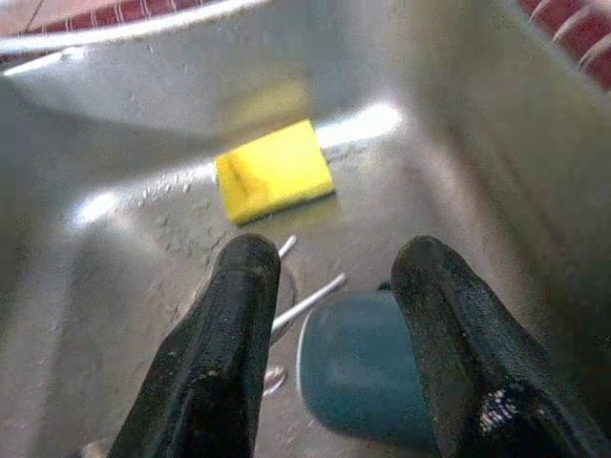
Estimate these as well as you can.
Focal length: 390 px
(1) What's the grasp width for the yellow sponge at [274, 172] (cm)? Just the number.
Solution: 9.0
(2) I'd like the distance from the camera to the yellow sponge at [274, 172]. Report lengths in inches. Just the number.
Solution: 12.1
